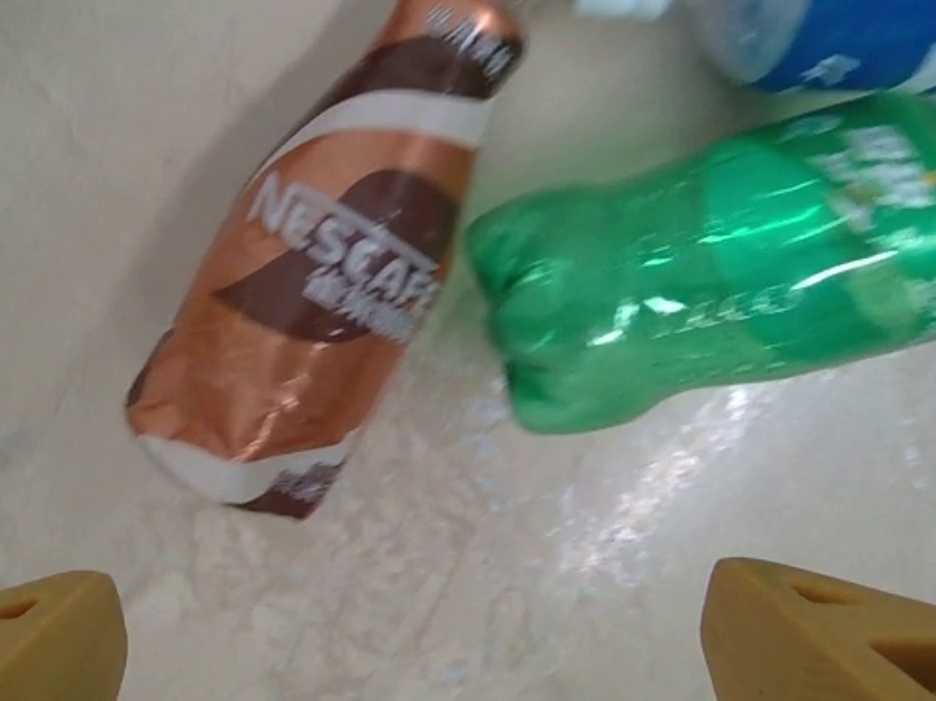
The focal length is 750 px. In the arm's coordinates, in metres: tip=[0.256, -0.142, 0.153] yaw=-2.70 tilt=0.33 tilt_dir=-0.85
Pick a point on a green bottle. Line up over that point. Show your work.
Green bottle: at (843, 232)
Going straight down, the gripper lands at: (446, 373)
Gap right in the picture ~ 0.086 m
Gap up in the picture ~ 0.044 m
Picture right, in the arm's axes = (cos(yaw), sin(yaw)) = (cos(-2.70), sin(-2.70)) = (-0.904, -0.427)
Picture up, in the arm's axes = (-sin(yaw), cos(yaw)) = (0.427, -0.904)
Move = gap right * picture right + gap up * picture up = 0.086 * (-0.904, -0.427) + 0.044 * (0.427, -0.904) = (-0.059, -0.076) m
New position = tip + move = (0.256, -0.142) + (-0.059, -0.076) = (0.197, -0.218) m
Length of the move = sqrt((-0.059)**2 + (-0.076)**2) = 0.096 m
Already lined up (within 0.02 m)? 0.096 >= 0.02, so no
